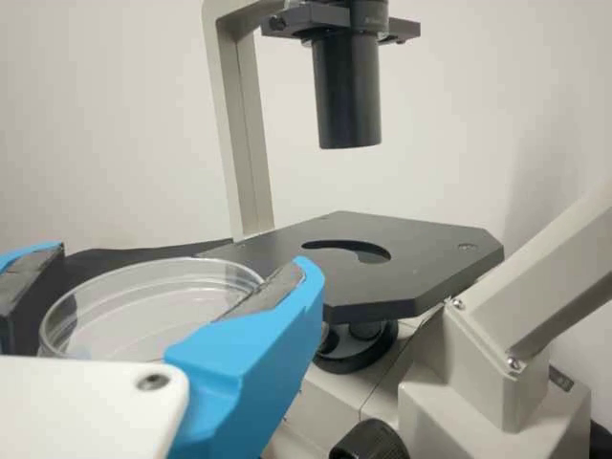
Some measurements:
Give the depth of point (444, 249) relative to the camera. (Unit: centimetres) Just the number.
32
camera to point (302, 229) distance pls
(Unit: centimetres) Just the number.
43
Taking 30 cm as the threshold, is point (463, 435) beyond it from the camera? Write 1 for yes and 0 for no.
0
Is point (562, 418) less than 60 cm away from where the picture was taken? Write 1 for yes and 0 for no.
1
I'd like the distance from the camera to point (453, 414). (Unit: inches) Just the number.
10
